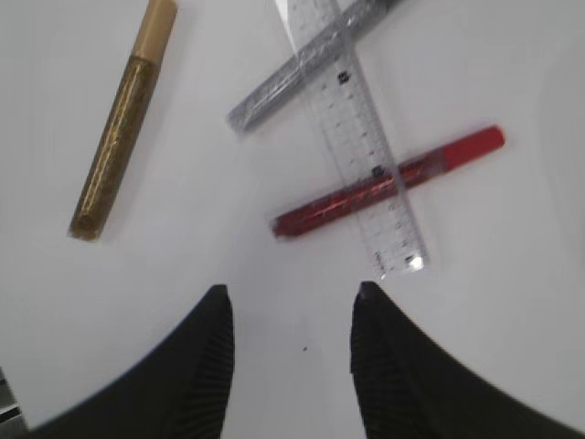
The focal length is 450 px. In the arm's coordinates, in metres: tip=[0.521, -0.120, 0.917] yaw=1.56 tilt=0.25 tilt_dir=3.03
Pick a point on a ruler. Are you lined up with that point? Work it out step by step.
Ruler: at (344, 110)
Where the gripper would land: (279, 207)
Offset right in the picture: about 0.032 m
Offset up in the picture: about 0.052 m
Picture right, in the arm's axes = (cos(yaw), sin(yaw)) = (cos(1.56), sin(1.56)) = (0.011, 1.000)
Picture up, in the arm's axes = (-sin(yaw), cos(yaw)) = (-1.000, 0.011)
Move = offset right * picture right + offset up * picture up = 0.032 * (0.011, 1.000) + 0.052 * (-1.000, 0.011) = (-0.052, 0.033) m
Target = tip + move = (0.521, -0.120) + (-0.052, 0.033) = (0.469, -0.087) m
Length of the move = sqrt((-0.052)^2 + 0.033^2) = 0.062 m
Lined up (within 0.02 m)? 0.062 >= 0.02, so no
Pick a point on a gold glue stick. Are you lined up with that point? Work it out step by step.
Gold glue stick: at (143, 68)
Where the gripper would land: (279, 207)
Offset right in the picture: about -0.069 m
Offset up in the picture: about 0.072 m
Picture right, in the arm's axes = (cos(yaw), sin(yaw)) = (cos(1.56), sin(1.56)) = (0.011, 1.000)
Picture up, in the arm's axes = (-sin(yaw), cos(yaw)) = (-1.000, 0.011)
Move = offset right * picture right + offset up * picture up = -0.069 * (0.011, 1.000) + 0.072 * (-1.000, 0.011) = (-0.073, -0.068) m
Target = tip + move = (0.521, -0.120) + (-0.073, -0.068) = (0.448, -0.188) m
Length of the move = sqrt((-0.073)^2 + (-0.068)^2) = 0.100 m
Lined up (within 0.02 m)? 0.100 >= 0.02, so no
